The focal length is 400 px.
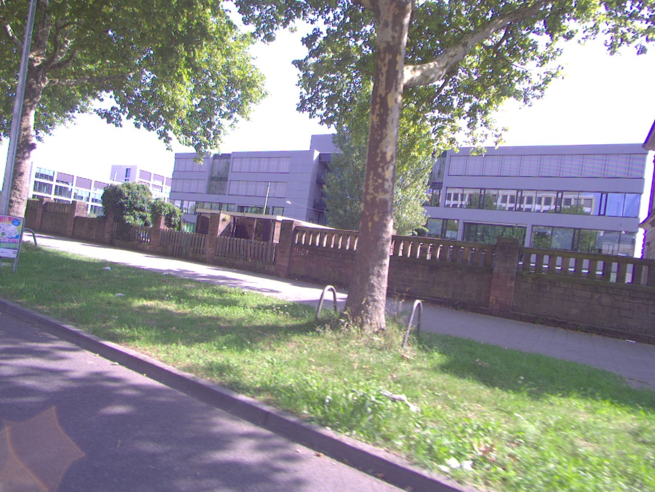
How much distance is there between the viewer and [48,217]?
3039 centimetres

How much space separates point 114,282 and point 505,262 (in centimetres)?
1171

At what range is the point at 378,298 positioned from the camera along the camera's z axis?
6.63 meters

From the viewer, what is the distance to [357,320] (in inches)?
258

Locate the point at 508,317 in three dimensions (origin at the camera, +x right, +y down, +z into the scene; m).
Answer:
(6.00, 2.27, 13.26)

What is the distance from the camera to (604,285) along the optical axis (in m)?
12.1

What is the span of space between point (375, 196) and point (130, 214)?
2288 centimetres

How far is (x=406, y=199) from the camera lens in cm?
2897

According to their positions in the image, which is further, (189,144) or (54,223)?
(54,223)

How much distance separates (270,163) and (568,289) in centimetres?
5648

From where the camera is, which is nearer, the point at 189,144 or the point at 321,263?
the point at 321,263

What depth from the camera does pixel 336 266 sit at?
17.0 meters

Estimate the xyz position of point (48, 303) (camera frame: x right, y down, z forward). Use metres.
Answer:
(-4.53, 0.90, 6.62)

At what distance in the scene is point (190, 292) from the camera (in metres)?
9.70

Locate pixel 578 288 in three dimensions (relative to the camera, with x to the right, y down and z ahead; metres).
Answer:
(7.83, 1.26, 12.41)

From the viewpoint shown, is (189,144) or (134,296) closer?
(134,296)

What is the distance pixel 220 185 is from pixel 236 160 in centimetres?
528

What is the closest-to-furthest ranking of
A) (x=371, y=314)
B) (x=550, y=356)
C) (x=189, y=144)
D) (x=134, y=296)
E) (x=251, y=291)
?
(x=371, y=314)
(x=550, y=356)
(x=134, y=296)
(x=251, y=291)
(x=189, y=144)

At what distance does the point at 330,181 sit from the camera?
32.0 metres

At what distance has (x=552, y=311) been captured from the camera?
12.7 meters

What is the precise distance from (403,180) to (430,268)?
52.3ft

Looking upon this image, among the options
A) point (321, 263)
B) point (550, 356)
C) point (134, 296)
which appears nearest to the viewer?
point (550, 356)

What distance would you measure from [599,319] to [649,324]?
3.94 ft
